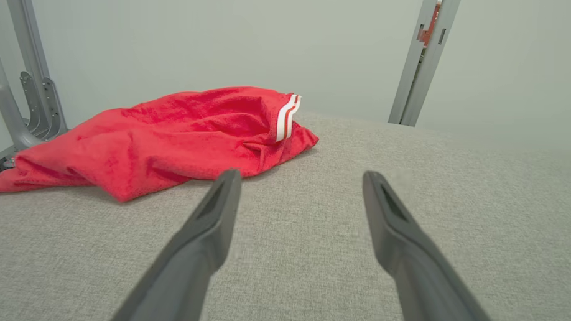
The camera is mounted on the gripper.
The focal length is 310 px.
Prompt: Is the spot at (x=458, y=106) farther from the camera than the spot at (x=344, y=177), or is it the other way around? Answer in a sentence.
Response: My answer is the spot at (x=458, y=106).

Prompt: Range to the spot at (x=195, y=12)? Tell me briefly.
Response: Approximately 28.9 inches.

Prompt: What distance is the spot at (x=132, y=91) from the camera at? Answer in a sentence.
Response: It's 33.9 inches away.

